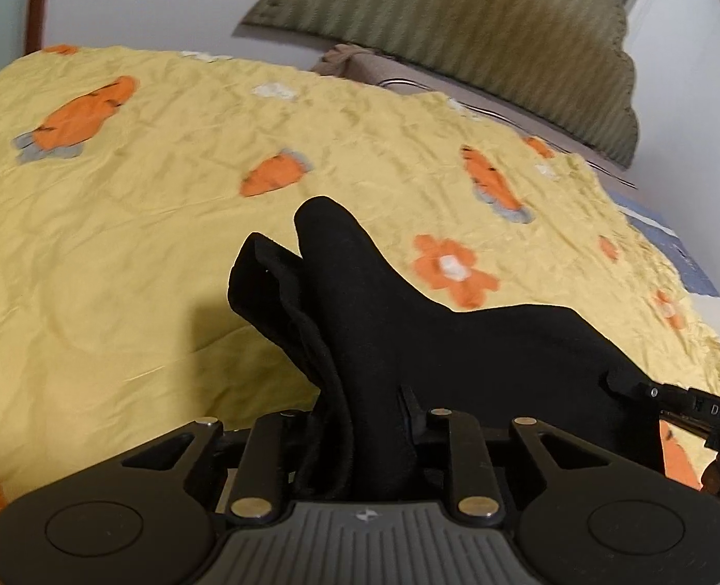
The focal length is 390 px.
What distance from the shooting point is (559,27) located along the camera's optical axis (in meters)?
1.15

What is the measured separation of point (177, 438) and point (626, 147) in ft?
8.01

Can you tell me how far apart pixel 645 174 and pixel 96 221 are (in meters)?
2.56

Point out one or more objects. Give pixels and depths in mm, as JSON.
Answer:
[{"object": "yellow bedspread", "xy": [137, 246], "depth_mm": 253}]

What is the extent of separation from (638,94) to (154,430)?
237.2 centimetres

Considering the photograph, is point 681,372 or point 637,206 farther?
point 637,206

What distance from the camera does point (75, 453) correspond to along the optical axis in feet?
0.49

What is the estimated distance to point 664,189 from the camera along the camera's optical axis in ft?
5.53

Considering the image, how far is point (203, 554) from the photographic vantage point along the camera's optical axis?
0.154 feet

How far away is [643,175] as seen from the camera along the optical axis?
5.961 feet

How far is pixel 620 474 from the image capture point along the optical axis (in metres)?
0.06

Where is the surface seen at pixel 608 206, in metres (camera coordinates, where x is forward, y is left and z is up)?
(0.831, -0.632, 0.225)

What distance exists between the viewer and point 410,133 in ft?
1.91

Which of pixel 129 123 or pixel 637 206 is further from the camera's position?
pixel 637 206

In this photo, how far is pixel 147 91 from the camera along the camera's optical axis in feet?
1.35

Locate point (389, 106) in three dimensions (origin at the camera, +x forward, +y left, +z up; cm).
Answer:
(64.4, -5.2, 33.6)

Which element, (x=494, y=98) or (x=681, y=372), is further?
(x=494, y=98)

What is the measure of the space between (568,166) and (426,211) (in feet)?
2.54
